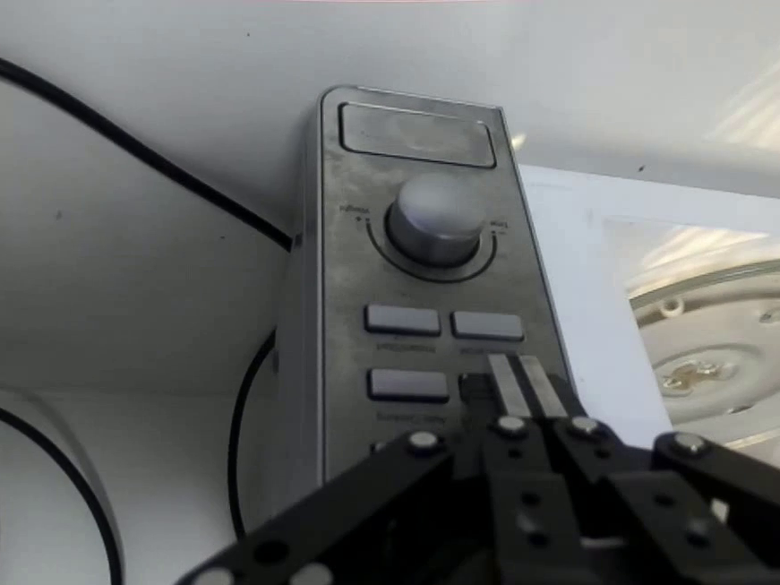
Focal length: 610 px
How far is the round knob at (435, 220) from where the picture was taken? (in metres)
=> 0.196 metres
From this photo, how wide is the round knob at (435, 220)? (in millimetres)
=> 31 millimetres
